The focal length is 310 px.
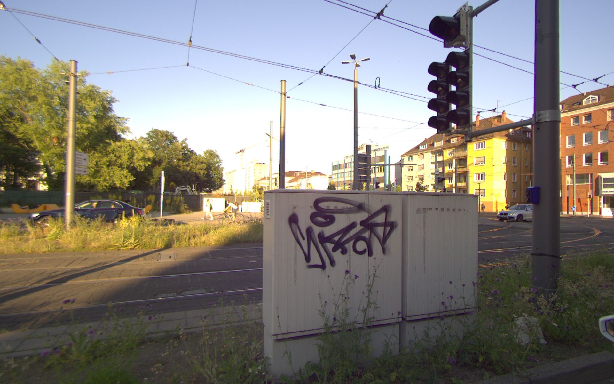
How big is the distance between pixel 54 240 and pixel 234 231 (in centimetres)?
577

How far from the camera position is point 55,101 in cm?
4228

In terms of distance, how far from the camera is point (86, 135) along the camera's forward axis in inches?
1953

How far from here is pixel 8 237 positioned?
31.7ft

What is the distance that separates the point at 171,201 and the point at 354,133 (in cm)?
2674

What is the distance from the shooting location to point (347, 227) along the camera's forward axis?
2488mm

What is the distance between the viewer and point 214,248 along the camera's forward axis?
9.39m

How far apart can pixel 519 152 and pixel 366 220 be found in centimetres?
8082

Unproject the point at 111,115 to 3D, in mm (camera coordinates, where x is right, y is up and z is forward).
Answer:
(-32501, 12470, 51756)

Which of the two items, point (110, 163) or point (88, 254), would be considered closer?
point (88, 254)

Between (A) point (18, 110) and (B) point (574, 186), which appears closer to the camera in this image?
(A) point (18, 110)

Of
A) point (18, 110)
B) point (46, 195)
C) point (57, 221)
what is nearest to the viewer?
point (57, 221)

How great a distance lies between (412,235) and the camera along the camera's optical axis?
2.74 metres

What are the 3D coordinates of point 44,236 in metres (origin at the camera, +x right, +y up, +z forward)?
(-9.00, -1.36, 10.68)

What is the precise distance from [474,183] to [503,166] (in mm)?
6472

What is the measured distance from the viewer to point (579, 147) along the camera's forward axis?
171 ft

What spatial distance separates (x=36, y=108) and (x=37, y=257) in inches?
1845

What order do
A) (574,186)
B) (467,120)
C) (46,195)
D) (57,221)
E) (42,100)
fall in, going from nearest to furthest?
1. (467,120)
2. (57,221)
3. (46,195)
4. (42,100)
5. (574,186)

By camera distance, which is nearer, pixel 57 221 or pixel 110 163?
pixel 57 221

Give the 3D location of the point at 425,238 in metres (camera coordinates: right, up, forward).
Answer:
(1.03, -0.38, 2.80)

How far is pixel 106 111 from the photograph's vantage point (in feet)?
198

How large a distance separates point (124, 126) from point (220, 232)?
52.1m

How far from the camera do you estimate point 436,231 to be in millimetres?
2842
